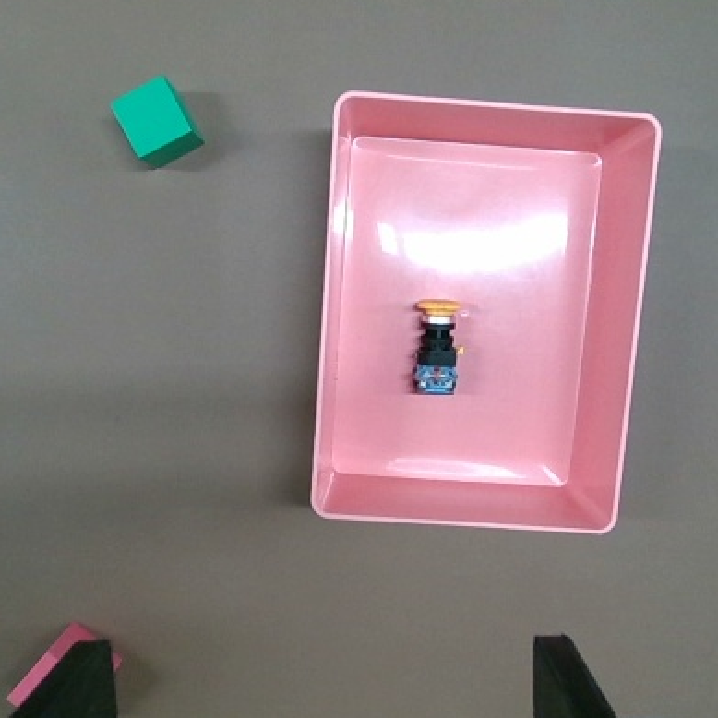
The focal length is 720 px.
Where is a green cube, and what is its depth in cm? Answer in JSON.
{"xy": [155, 122], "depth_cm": 56.4}
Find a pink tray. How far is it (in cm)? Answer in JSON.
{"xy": [504, 209], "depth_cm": 62.3}
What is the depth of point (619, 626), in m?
0.678
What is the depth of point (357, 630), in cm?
67.8
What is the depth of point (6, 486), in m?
0.657
